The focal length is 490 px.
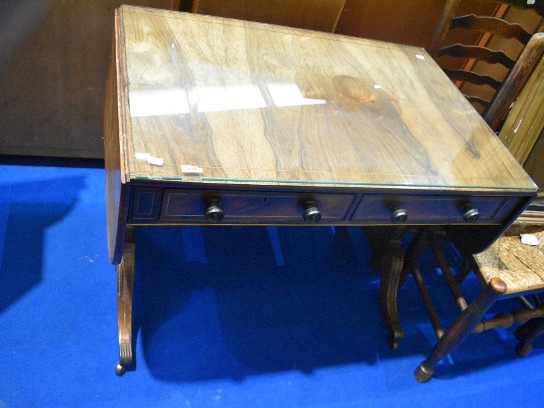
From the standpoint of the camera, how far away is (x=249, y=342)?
1899 mm

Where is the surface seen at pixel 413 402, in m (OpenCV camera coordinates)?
(0.55, 0.77, 1.90)

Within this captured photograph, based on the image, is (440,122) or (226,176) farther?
(440,122)

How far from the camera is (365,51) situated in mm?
1978

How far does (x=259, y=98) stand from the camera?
60.4 inches

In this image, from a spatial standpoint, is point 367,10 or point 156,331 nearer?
point 156,331

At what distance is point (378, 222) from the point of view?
152 cm

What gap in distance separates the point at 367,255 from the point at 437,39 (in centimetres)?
104

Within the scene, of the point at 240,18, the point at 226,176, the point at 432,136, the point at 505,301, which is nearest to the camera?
the point at 226,176

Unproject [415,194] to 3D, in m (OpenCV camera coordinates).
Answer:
(0.42, -0.03, 1.44)

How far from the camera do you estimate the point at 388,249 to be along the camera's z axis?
2167 mm

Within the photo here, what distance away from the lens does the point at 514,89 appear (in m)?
2.06

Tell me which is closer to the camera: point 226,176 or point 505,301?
point 226,176

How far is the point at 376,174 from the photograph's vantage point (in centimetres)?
140

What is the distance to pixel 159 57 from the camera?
1.51 metres

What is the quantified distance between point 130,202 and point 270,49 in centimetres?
88

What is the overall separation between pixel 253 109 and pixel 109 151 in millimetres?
489

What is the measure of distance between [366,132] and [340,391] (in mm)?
980

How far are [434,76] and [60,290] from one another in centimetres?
167

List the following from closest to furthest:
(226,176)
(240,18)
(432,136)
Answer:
(226,176), (432,136), (240,18)

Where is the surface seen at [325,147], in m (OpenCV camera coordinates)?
(0.16, -0.16, 1.43)

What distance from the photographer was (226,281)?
2.08m

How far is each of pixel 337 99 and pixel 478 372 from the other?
1.33 m
